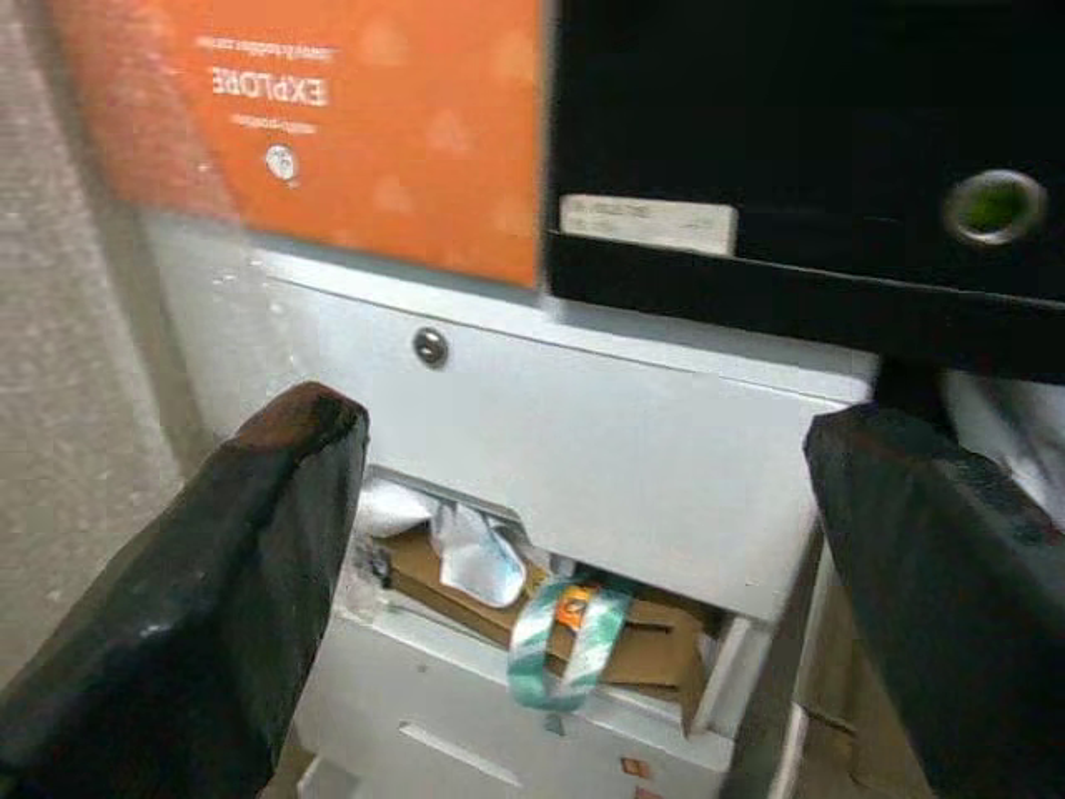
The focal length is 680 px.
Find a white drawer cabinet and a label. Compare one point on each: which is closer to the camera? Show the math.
White drawer cabinet: at (631, 426), depth ≈ 33.8 cm
Label: at (648, 220), depth ≈ 26.8 cm
Compare the depths: 26.8 < 33.8
Answer: label
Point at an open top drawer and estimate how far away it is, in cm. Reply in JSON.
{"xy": [551, 641], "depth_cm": 44.0}
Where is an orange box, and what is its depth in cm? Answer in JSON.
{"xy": [365, 125], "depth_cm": 29.9}
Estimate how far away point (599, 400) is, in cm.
33.7
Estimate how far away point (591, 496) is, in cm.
37.4
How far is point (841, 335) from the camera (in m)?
0.26
